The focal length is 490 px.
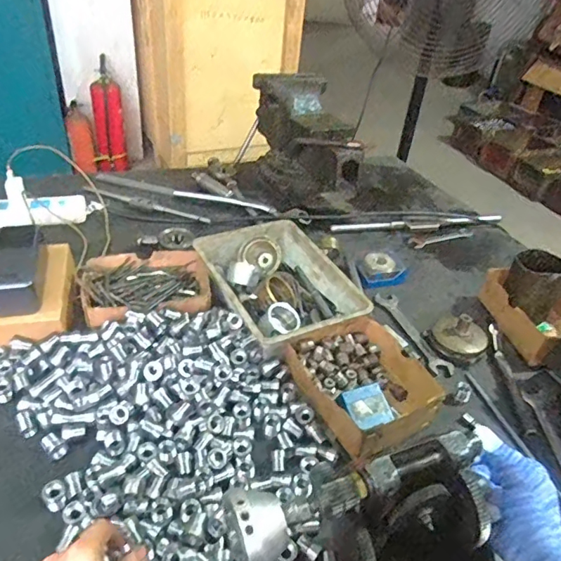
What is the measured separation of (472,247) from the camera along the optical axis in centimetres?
97.4

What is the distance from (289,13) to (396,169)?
119.3cm

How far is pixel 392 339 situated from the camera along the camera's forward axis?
2.143ft

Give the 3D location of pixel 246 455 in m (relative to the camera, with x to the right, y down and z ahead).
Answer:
(-0.036, 0.187, 0.520)

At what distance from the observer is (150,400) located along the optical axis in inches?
21.89

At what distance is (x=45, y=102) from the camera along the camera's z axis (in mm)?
2106

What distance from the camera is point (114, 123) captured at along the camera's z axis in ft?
7.477

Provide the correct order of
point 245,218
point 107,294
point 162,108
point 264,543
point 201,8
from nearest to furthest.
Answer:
point 264,543, point 107,294, point 245,218, point 201,8, point 162,108

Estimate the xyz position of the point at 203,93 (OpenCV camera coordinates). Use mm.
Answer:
(-332, -808, 2101)

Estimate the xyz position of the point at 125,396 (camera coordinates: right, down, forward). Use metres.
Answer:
(-0.180, 0.135, 0.565)

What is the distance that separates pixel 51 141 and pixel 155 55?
59.6cm

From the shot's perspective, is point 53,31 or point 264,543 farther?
point 53,31

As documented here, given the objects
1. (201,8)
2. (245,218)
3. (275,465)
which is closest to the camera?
(275,465)

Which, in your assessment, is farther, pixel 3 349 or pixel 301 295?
pixel 301 295

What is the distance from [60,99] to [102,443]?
2.046 m

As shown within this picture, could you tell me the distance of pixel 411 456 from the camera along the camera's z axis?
36.6 centimetres

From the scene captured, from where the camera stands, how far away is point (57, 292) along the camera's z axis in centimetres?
65.3

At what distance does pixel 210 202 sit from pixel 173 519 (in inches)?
24.88

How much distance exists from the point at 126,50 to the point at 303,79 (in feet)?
4.789

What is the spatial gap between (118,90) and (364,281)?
1.891 m

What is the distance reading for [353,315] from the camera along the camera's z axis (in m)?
0.651

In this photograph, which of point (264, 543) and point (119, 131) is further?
point (119, 131)

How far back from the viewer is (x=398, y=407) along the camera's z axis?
616 mm
